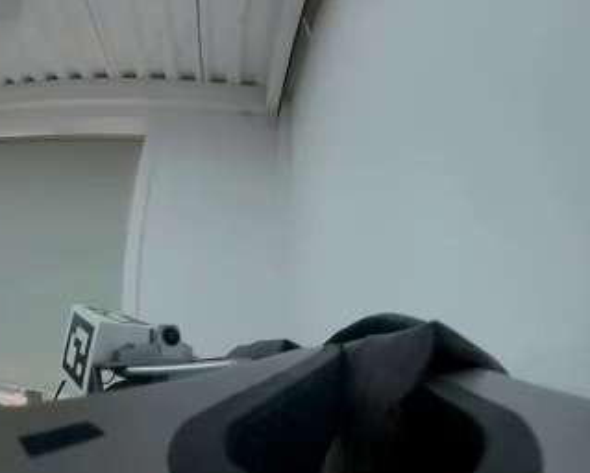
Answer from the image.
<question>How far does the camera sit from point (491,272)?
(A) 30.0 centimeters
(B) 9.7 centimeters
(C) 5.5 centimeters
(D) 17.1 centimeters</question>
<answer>(A)</answer>
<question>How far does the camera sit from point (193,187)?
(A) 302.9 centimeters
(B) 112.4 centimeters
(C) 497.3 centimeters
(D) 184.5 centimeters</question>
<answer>(D)</answer>
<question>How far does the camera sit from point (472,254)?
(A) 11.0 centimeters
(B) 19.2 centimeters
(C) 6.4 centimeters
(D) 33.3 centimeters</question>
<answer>(D)</answer>
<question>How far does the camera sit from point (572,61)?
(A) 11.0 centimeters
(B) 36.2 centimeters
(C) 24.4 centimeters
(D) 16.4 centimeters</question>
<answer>(D)</answer>
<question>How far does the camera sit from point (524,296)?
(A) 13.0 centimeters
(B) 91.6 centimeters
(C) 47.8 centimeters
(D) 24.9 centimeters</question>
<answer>(D)</answer>
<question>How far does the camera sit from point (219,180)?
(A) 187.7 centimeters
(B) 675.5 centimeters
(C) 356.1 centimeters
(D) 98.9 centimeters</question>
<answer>(A)</answer>
